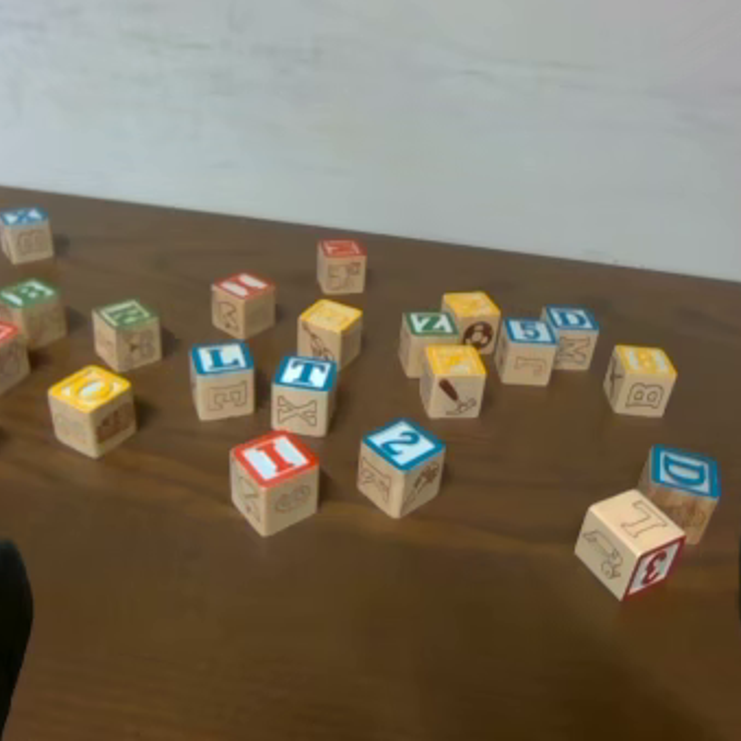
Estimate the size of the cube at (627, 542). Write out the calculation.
Physical size ~ 4.3 cm
Endpoints: (592, 507), (663, 578)
Apparent size = sqrt((663 - 592)**2 + (578 - 507)**2) = 100 px
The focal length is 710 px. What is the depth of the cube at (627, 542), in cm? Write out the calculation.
Distance = focal length * physical size / apparent size = 710 * 4.3 / 100 = 30.5 cm
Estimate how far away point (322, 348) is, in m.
0.427
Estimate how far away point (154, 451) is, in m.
0.361
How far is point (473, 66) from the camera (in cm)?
54.8
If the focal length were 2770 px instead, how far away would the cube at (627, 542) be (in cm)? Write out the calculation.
Distance = focal length * physical size / apparent size = 2770 * 4.3 / 100 = 119.1 cm
